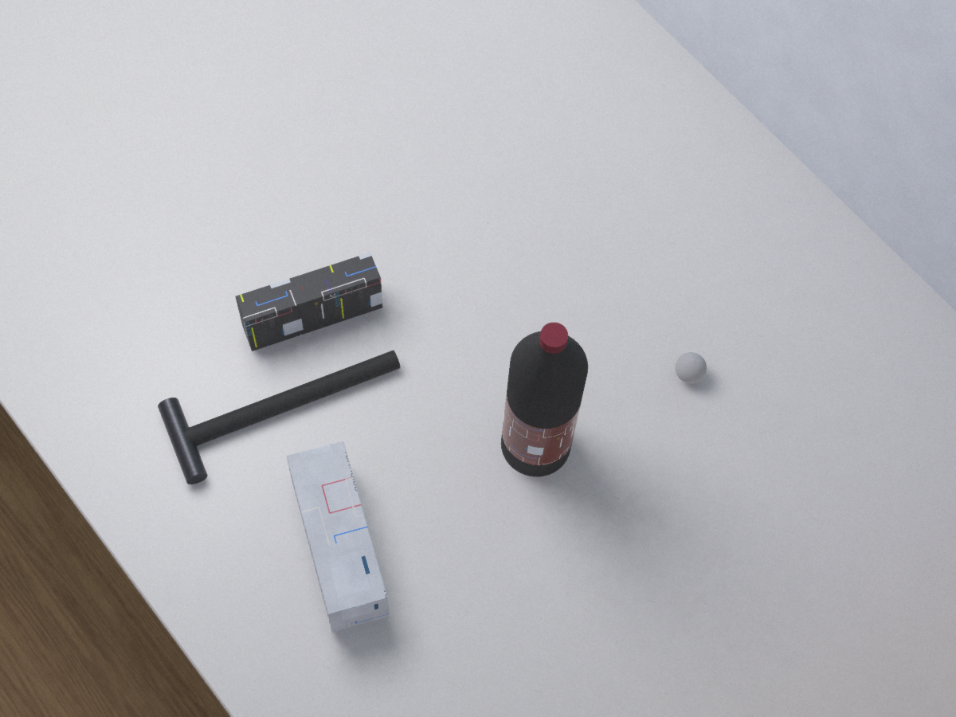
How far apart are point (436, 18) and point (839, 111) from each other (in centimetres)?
59.5

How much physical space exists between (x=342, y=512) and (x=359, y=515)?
0.020 meters

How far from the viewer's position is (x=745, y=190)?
2112 millimetres

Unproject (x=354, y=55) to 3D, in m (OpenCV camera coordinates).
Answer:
(-0.175, -0.428, 2.187)

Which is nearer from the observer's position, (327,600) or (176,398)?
(327,600)

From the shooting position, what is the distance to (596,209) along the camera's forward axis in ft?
6.862

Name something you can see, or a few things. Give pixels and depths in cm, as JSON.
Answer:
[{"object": "box", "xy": [310, 301], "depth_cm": 192.7}, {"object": "ball", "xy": [691, 367], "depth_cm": 195.2}]

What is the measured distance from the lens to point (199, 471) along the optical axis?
188.7 cm

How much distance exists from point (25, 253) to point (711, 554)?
969 mm

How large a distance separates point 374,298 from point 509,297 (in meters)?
0.180

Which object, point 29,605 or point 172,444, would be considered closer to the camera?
point 172,444

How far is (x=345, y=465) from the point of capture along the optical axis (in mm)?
1841

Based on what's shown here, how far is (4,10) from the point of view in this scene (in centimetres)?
220.2

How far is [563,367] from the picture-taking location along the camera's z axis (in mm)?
1690

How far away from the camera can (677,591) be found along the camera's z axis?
1.866m

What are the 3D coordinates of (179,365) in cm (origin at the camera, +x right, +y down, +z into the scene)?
(-38.0, 0.9, 197.4)

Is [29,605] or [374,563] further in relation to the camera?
[29,605]

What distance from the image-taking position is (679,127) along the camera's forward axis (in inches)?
84.73
